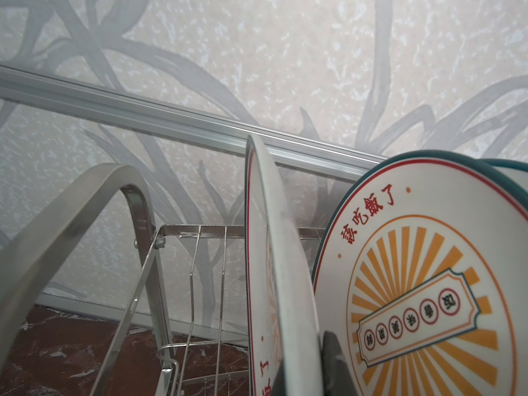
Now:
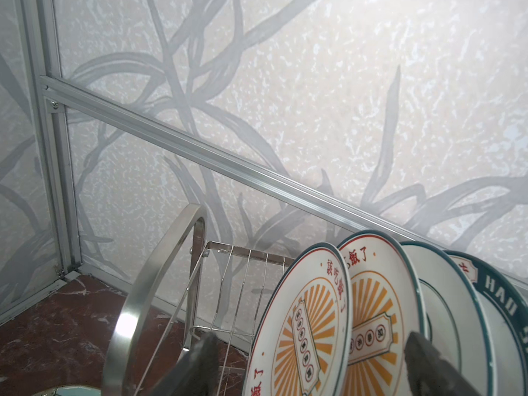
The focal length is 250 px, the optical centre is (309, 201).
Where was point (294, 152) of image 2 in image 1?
[261, 90]
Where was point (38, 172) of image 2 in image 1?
out of view
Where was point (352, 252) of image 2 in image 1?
[369, 199]
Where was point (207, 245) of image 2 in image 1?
[160, 231]
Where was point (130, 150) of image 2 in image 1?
[33, 130]
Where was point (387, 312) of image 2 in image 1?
[455, 268]
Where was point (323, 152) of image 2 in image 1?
[299, 83]
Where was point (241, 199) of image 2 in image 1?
[202, 169]
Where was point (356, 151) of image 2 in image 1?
[342, 75]
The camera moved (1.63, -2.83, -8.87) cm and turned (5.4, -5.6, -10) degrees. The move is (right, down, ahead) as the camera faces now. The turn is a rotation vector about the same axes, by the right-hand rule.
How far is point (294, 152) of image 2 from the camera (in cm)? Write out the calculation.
In image 1: (261, 90)
Lens distortion: small, but non-square pixels can throw off triangulation
Depth ≈ 41.1 cm
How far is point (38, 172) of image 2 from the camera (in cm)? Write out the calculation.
In image 1: out of view, so can't triangulate
Depth ≈ 49.7 cm
